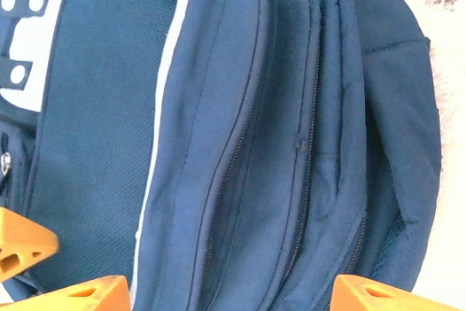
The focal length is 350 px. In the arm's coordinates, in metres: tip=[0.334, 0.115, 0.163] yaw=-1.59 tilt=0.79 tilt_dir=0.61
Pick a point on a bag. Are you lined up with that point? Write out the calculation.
Bag: pixel (248, 151)
Spot straight below the gripper: (320, 260)
Gap right in the picture ≈ -0.032 m
Gap up in the picture ≈ 0.052 m
Picture right, in the arm's axes = (cos(yaw), sin(yaw)) = (cos(-1.59), sin(-1.59)) = (-0.019, -1.000)
Picture up, in the arm's axes = (-sin(yaw), cos(yaw)) = (1.000, -0.019)
Move = gap right * picture right + gap up * picture up = -0.032 * (-0.019, -1.000) + 0.052 * (1.000, -0.019) = (0.053, 0.031) m
Target = tip + move = (0.334, 0.115) + (0.053, 0.031) = (0.387, 0.146) m
Length of the move = sqrt(0.053^2 + 0.031^2) = 0.061 m
Lined up (within 0.02 m)? 0.061 >= 0.02, so no
